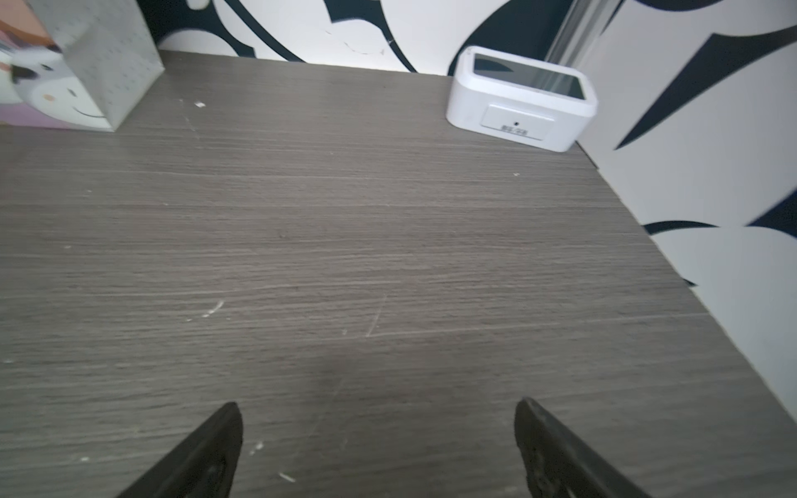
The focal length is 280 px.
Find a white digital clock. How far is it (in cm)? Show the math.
Pixel: (522, 98)
Opposite edges: (452, 83), (593, 117)
Span in the image = sqrt((593 - 452)**2 + (117 - 83)**2) = 145 px
True span ~ 13.7 cm
Depth = focal length * true span / span in the image = 280 * 13.7 / 145 = 26.5 cm
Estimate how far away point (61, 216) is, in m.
0.179
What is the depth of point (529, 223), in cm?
22.9
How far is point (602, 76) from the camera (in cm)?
35.6
